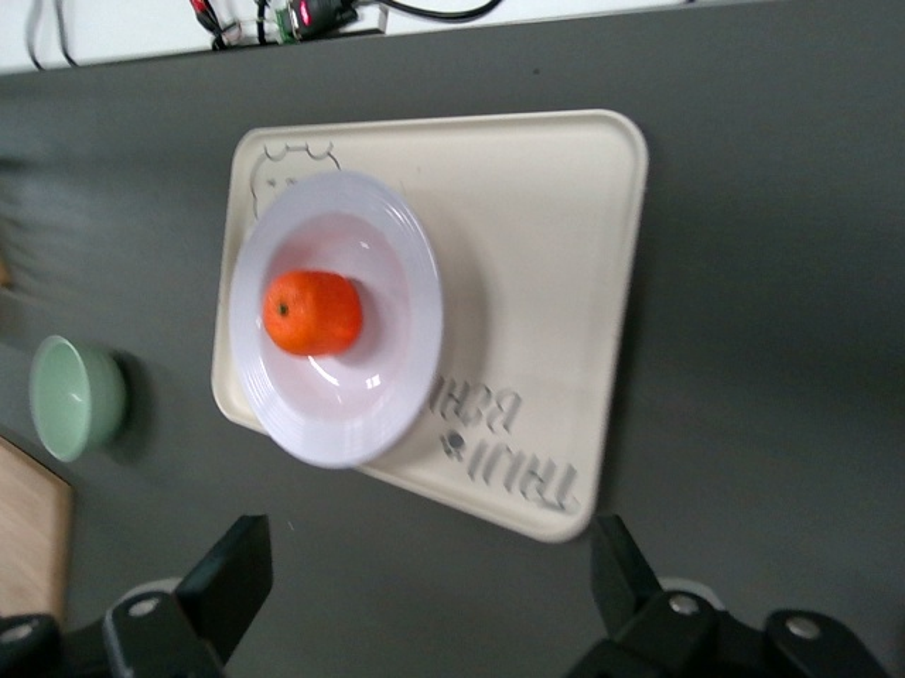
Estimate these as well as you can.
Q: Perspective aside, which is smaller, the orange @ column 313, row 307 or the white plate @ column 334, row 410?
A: the orange
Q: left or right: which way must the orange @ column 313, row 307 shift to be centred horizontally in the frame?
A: right
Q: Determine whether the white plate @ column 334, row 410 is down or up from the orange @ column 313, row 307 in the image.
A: down
